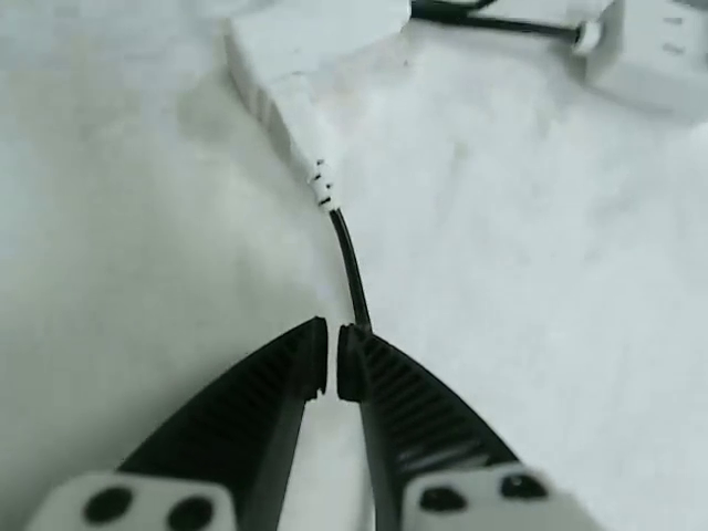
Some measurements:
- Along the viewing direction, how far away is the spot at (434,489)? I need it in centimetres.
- approx. 7.5cm
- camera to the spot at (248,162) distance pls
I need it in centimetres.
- approx. 15.8cm
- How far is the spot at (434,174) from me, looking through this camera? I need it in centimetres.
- approx. 16.4cm
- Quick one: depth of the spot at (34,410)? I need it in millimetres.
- approx. 138mm
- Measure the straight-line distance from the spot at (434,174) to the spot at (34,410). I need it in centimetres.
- approx. 13.6cm
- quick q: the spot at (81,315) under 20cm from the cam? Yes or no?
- yes
